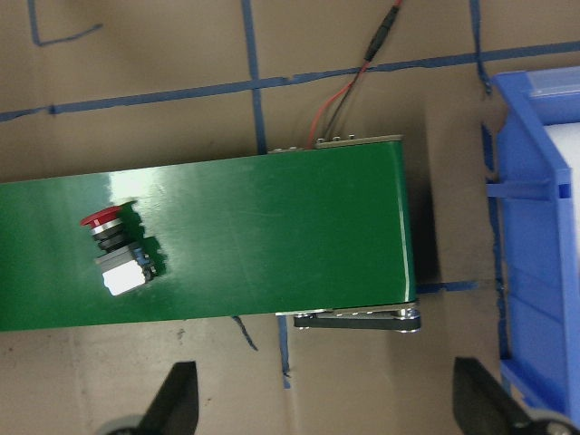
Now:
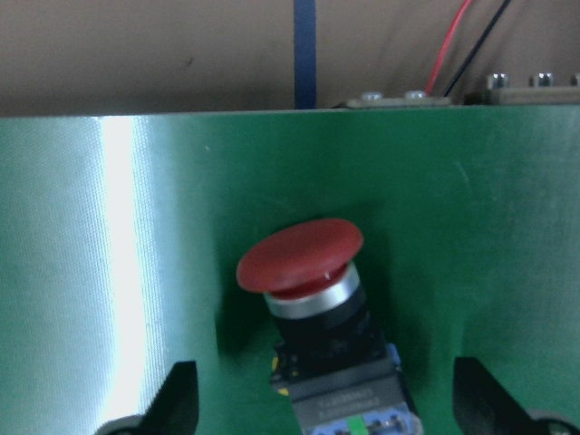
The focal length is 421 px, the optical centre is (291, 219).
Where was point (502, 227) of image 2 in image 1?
[330, 191]
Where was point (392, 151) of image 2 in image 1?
[286, 167]
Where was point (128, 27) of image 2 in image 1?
[184, 131]
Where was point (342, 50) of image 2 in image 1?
[276, 131]
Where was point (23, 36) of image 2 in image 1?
[139, 139]
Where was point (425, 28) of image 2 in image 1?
[310, 119]
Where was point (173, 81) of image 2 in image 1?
[205, 151]
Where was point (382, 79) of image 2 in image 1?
[295, 142]
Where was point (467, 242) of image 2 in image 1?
[318, 198]
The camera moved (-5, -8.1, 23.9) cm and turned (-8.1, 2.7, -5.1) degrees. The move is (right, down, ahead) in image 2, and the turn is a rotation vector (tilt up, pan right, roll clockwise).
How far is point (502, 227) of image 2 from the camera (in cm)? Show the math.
In image 1: (330, 191)
Lens distortion: small
With the camera's turn undone = (330, 191) rotated by (8.1, -2.7, 5.1) degrees = (316, 133)
Disparity in x = 316 - 502 = -186 px
Pixels from centre = 316 - 291 = 25 px
Depth = (focal length · move right - pixels from centre · move ahead) / disparity = (421 · (-5) - 25 · 23.9) / (-186) = (-2105 - 597.5) / (-186) = -2702.5 / (-186) = 14.5 cm
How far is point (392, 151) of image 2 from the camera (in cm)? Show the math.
In image 1: (286, 167)
Lens distortion: small
With the camera's turn undone = (286, 167) rotated by (8.1, -2.7, 5.1) degrees = (273, 104)
Disparity in x = 273 - 392 = -119 px
Pixels from centre = 273 - 291 = -18 px
Depth = (focal length · move right - pixels from centre · move ahead) / disparity = (421 · (-5) - (-18) · 23.9) / (-119) = (-2105 - (-430.2)) / (-119) = -1674.8 / (-119) = 14.1 cm
